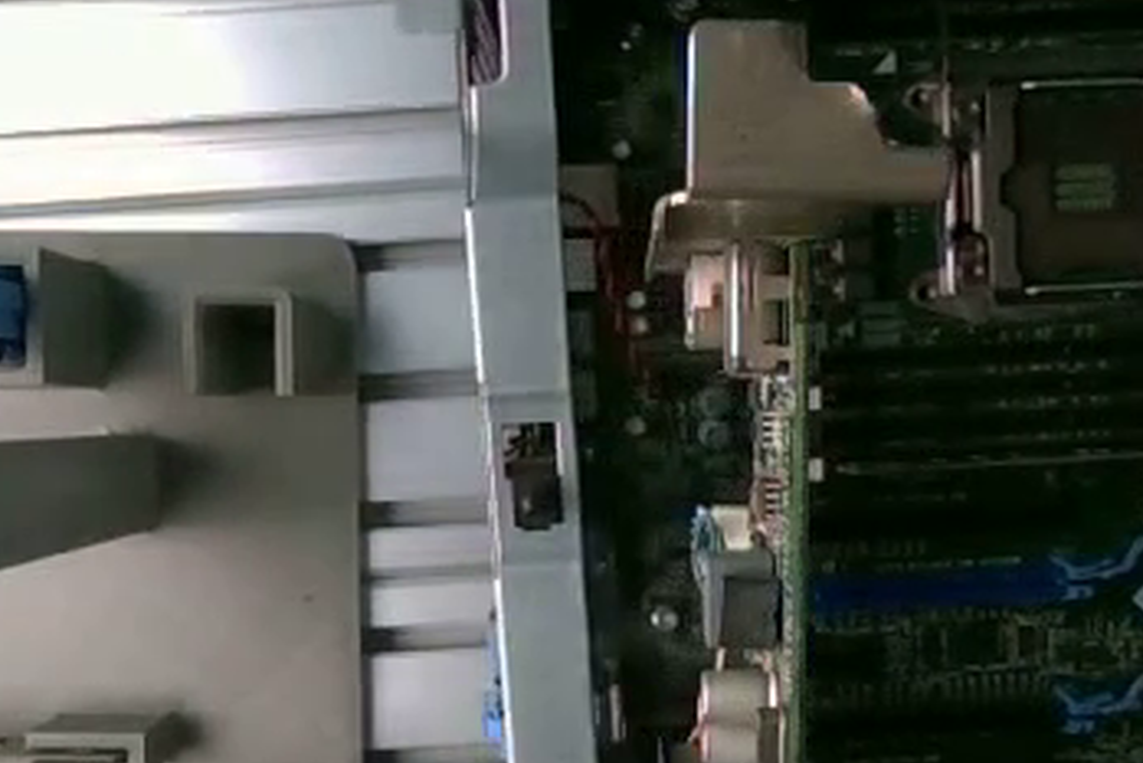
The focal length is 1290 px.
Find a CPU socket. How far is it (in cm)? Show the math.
Location: (1105, 148)
Edges: (1098, 56), (1107, 291)
Apparent size = sqrt((1107 - 1098)**2 + (291 - 56)**2) = 235 px
Physical size ~ 6.8 cm
Depth = focal length * physical size / apparent size = 1290 * 6.8 / 235 = 37.3 cm
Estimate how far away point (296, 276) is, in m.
0.39
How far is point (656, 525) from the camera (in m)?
0.39
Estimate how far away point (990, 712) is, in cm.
39.7
